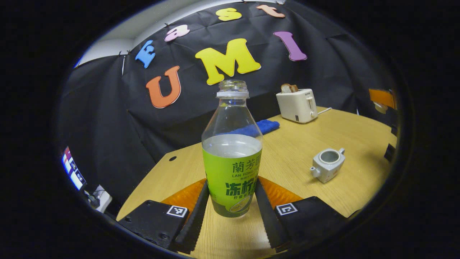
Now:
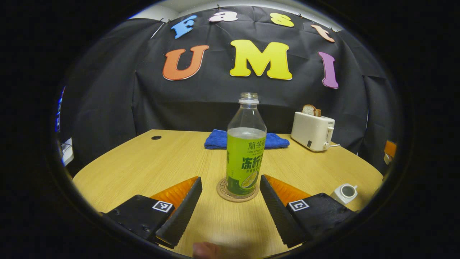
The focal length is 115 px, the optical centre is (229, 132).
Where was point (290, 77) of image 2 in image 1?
[259, 66]
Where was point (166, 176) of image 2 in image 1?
[193, 180]
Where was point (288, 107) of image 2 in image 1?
[269, 92]
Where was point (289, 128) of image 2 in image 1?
[277, 109]
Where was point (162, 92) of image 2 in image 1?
[161, 119]
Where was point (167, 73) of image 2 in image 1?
[156, 102]
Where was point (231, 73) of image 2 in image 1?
[208, 83]
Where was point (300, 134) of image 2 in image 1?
[288, 111]
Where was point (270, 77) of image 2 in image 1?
[242, 73]
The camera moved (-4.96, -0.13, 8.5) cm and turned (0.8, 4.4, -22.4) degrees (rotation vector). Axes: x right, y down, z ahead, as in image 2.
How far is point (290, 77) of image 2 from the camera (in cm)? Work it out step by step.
In image 1: (259, 66)
Lens distortion: too large to triangulate
Depth ≈ 49.0 cm
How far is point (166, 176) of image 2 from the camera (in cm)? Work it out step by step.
In image 1: (193, 180)
Lens distortion: too large to triangulate
Depth ≈ 22.9 cm
